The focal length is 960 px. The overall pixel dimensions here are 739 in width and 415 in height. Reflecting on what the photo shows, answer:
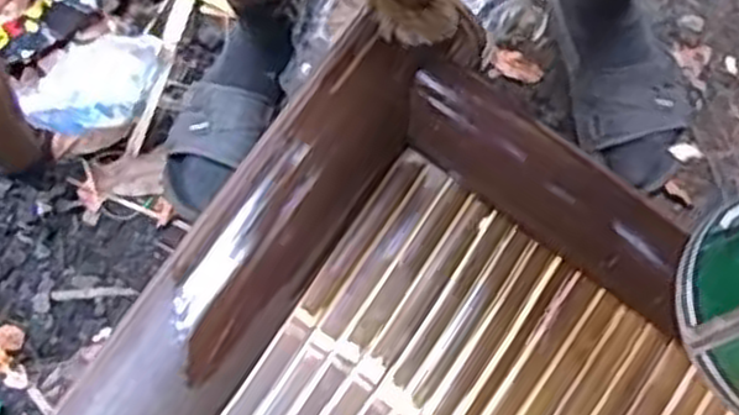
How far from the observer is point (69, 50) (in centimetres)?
98.2

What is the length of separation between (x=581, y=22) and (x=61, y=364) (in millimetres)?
615

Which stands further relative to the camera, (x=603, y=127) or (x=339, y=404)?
(x=603, y=127)

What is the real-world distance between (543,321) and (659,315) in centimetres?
7.6

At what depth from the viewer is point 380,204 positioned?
59.9 centimetres

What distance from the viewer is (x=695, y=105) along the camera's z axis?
1.070 meters

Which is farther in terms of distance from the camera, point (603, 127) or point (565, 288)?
point (603, 127)

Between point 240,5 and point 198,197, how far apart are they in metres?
0.191

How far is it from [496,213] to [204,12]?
0.539 m

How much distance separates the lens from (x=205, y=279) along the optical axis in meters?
0.557

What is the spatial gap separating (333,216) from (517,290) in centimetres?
12.2

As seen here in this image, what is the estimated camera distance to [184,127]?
942 millimetres

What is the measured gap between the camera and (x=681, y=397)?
23.66 inches

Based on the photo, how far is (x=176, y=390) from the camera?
1.748ft

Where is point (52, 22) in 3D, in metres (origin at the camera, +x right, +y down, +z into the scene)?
(-0.333, -0.194, 1.003)

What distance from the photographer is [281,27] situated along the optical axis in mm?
923

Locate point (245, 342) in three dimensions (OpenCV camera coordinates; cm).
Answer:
(-7.2, 7.8, 55.4)

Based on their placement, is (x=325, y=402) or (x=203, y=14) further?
(x=203, y=14)

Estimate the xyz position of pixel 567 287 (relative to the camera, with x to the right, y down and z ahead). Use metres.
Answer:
(0.122, 0.049, 0.602)

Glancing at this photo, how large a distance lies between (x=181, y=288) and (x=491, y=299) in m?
0.188

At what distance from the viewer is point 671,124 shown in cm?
103.5
